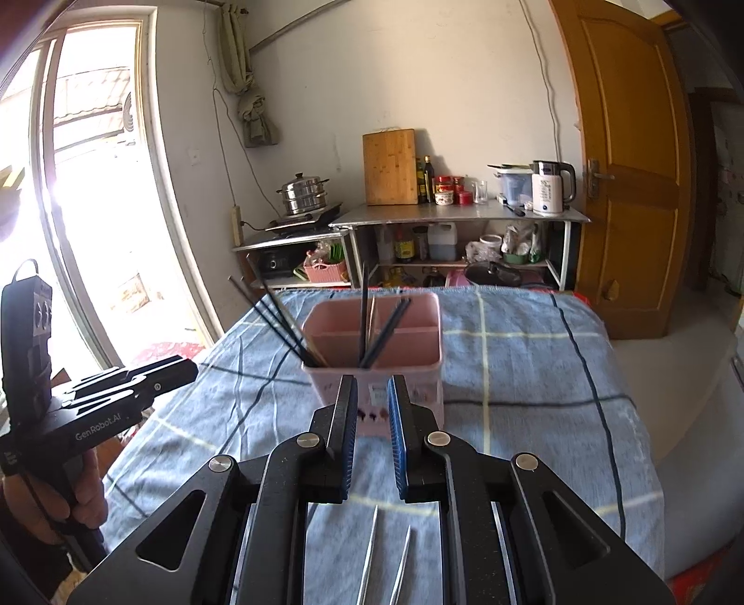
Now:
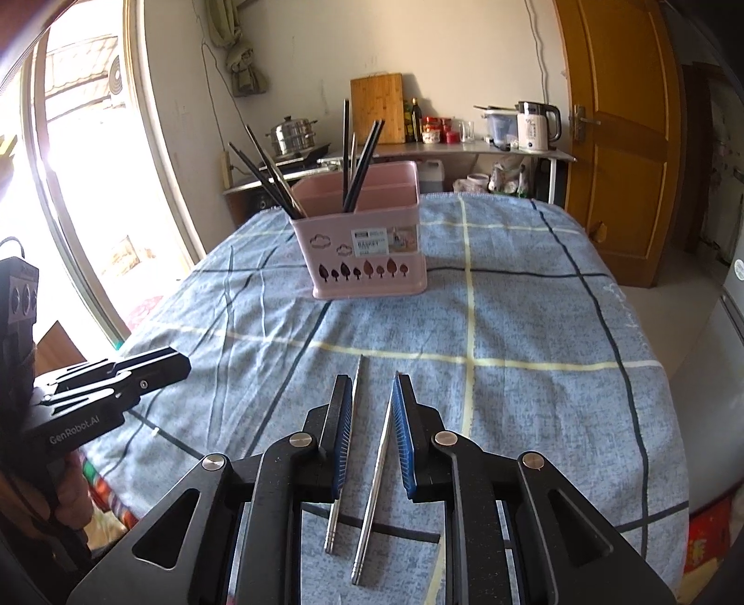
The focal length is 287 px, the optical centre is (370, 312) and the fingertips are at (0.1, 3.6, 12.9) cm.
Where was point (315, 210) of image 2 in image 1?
[329, 349]
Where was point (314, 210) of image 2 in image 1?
[328, 348]
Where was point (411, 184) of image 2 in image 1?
[434, 329]
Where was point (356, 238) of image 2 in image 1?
[374, 391]
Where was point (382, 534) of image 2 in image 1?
out of view
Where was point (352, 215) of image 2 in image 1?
[369, 371]
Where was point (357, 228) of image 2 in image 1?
[374, 382]
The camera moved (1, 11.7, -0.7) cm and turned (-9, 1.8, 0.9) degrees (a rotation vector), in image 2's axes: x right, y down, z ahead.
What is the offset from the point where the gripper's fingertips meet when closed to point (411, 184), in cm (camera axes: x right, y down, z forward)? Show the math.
Same point in image 1: (434, 329)
Lens distortion: too large to triangulate
Depth ~ 30.3 cm
Right of the camera ~ 4.7 cm
Down from the camera ~ -14.6 cm
Offset = (right, down, depth) - fingertips = (4.7, -14.6, 30.3) - (0.1, 3.6, 12.9) = (4.6, -18.2, 17.4) cm
If I closed now, would that point be between the fingertips? no
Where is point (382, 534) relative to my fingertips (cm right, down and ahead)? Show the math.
Same point in image 1: out of view, so can't triangulate
Depth ~ 14.7 cm
Right of the camera ~ 0.8 cm
Down from the camera ~ 14.6 cm
Offset = (right, down, depth) - fingertips = (0.8, 14.6, 14.7) - (0.1, 3.6, 12.9) = (0.7, 11.0, 1.8) cm
If I closed now, would that point be between the fingertips? no
